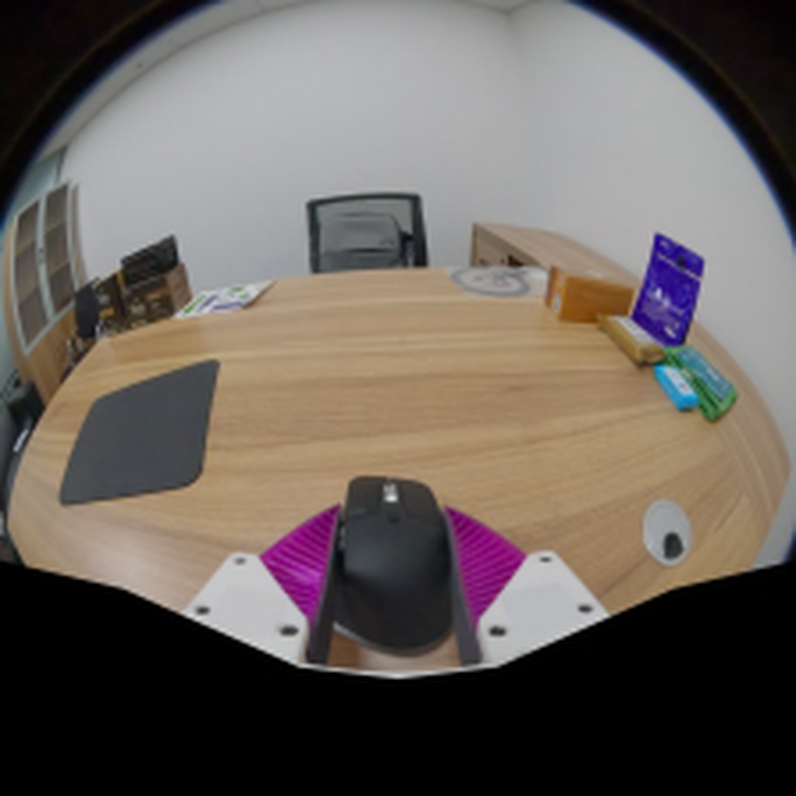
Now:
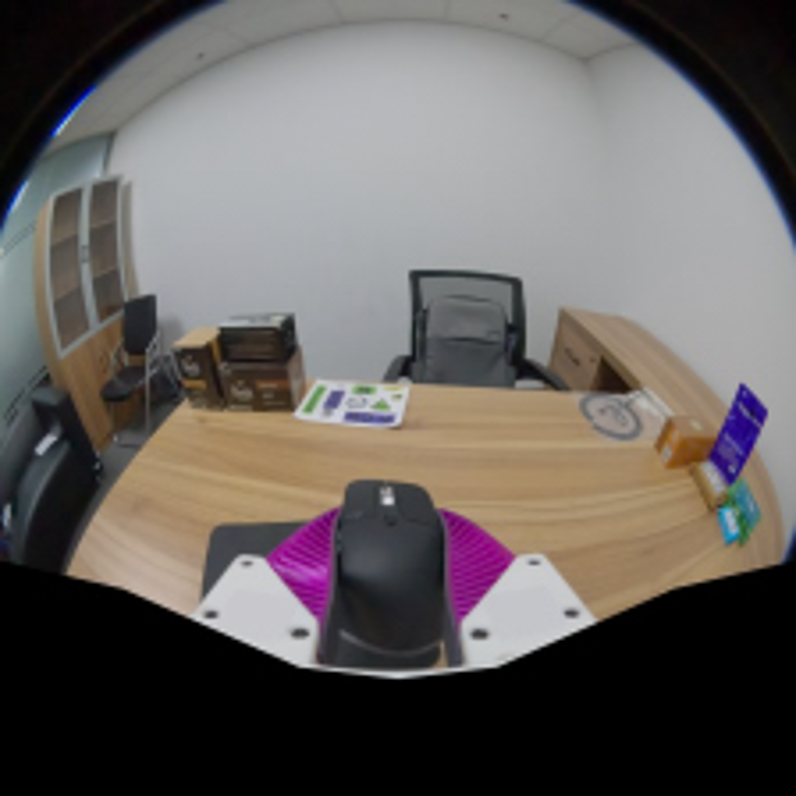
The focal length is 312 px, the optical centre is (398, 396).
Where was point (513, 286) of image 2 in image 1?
[410, 201]
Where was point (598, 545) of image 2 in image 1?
[433, 373]
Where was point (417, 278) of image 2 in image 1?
[314, 207]
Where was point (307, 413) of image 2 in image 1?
[185, 314]
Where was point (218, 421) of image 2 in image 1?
[122, 338]
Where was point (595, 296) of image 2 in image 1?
[519, 218]
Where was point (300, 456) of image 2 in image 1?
[166, 340]
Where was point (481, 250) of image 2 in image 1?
[393, 183]
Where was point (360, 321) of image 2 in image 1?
[282, 266]
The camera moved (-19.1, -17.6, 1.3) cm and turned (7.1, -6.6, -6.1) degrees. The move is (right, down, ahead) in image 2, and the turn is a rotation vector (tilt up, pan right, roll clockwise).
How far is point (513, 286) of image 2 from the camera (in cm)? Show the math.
In image 1: (410, 201)
Lens distortion: too large to triangulate
Depth by eye ≈ 106.3 cm
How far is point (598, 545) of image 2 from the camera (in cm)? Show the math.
In image 1: (433, 373)
Lens distortion: too large to triangulate
Depth by eye ≈ 31.3 cm
